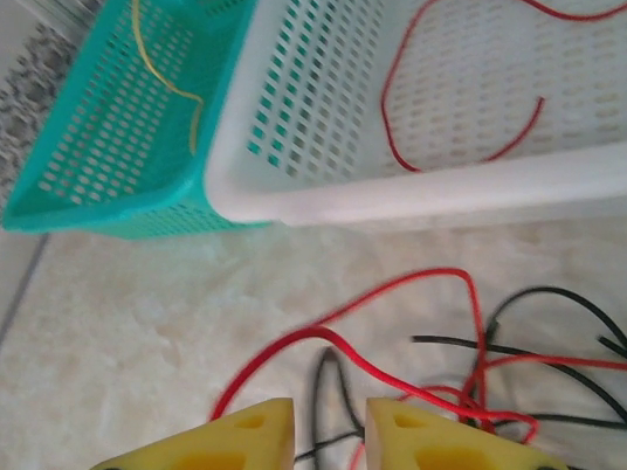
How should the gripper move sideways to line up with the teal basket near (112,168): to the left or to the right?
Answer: left
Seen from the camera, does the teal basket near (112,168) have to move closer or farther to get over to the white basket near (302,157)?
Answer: closer
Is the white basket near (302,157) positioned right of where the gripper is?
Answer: no
